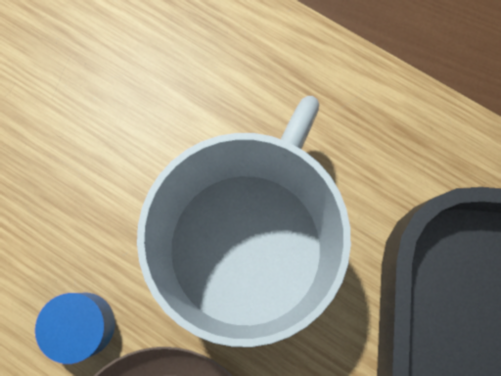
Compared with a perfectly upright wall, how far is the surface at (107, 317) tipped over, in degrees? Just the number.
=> 1
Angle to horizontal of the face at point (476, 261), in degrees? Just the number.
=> 0
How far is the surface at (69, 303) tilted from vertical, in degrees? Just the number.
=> 90
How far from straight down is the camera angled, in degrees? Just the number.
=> 11
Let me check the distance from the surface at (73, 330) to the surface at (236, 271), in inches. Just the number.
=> 4
